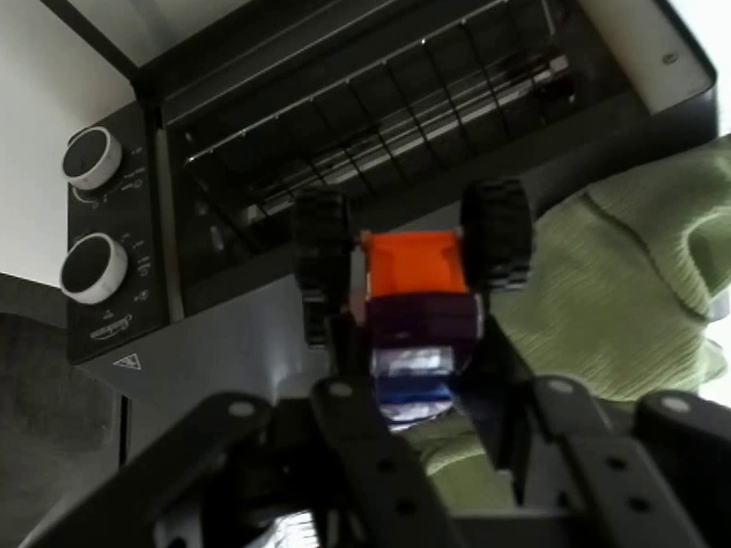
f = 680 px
Which of the surface at (356, 137) and the surface at (32, 183) is at the greater distance from the camera?
Answer:
The surface at (32, 183) sits farther back.
What's the depth to the surface at (59, 63)?
Answer:
The surface at (59, 63) sits about 0.442 meters away.
Report the depth value at the surface at (217, 283).
Answer:
It's roughly 0.366 meters from the lens.
Give me the depth of the surface at (53, 34).
Answer:
Estimated at 0.426 meters.
Along the viewing direction, how far away is the surface at (520, 539)?
Answer:
Approximately 0.093 meters.
Let me check the distance from the surface at (32, 183) to the surface at (520, 539).
Answer:
The distance is about 0.527 meters.
How far off is the surface at (15, 240) from whoever took this picture?
Answer:
0.567 meters.
